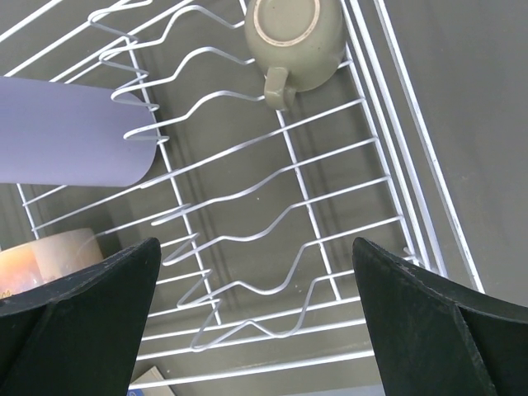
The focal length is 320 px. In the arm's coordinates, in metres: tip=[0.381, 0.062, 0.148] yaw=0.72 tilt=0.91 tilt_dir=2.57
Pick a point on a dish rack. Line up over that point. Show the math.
Dish rack: at (224, 329)
Where the gripper would land: (309, 222)
Offset right in the picture ≈ -0.080 m
Offset up in the picture ≈ -0.104 m
Picture right, in the arm's axes = (cos(yaw), sin(yaw)) = (cos(0.72), sin(0.72)) = (0.752, 0.659)
Picture up, in the arm's axes = (-sin(yaw), cos(yaw)) = (-0.659, 0.752)
Move = offset right × picture right + offset up × picture up = -0.080 × (0.752, 0.659) + (-0.104) × (-0.659, 0.752) = (0.008, -0.131) m
New position = tip + move = (0.381, 0.062) + (0.008, -0.131) = (0.389, -0.069) m
Length of the move = √(0.008² + (-0.131)²) = 0.131 m
Lined up already (within 0.02 m)? 0.131 ≥ 0.02, so no
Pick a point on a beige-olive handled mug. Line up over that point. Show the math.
Beige-olive handled mug: at (294, 36)
Where the gripper would land: (309, 222)
Offset right in the picture ≈ 0.007 m, ignoring height (the point only appears left of the landing spot because of the viewpoint)
Offset up in the picture ≈ 0.117 m
Picture right, in the arm's axes = (cos(yaw), sin(yaw)) = (cos(0.72), sin(0.72)) = (0.752, 0.659)
Picture up, in the arm's axes = (-sin(yaw), cos(yaw)) = (-0.659, 0.752)
Move = offset right × picture right + offset up × picture up = 0.007 × (0.752, 0.659) + 0.117 × (-0.659, 0.752) = (-0.072, 0.093) m
New position = tip + move = (0.381, 0.062) + (-0.072, 0.093) = (0.309, 0.155) m
Length of the move = √((-0.072)² + 0.093²) = 0.118 m
Lined up already (within 0.02 m)? 0.118 ≥ 0.02, so no
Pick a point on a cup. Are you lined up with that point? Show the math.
Cup: at (31, 264)
Where the gripper would land: (309, 222)
Offset right in the picture ≈ -0.196 m
Offset up in the picture ≈ -0.031 m
Picture right, in the arm's axes = (cos(yaw), sin(yaw)) = (cos(0.72), sin(0.72)) = (0.752, 0.659)
Picture up, in the arm's axes = (-sin(yaw), cos(yaw)) = (-0.659, 0.752)
Move = offset right × picture right + offset up × picture up = -0.196 × (0.752, 0.659) + (-0.031) × (-0.659, 0.752) = (-0.127, -0.152) m
New position = tip + move = (0.381, 0.062) + (-0.127, -0.152) = (0.254, -0.090) m
Length of the move = √((-0.127)² + (-0.152)²) = 0.198 m
Lined up (within 0.02 m)? 0.198 ≥ 0.02, so no
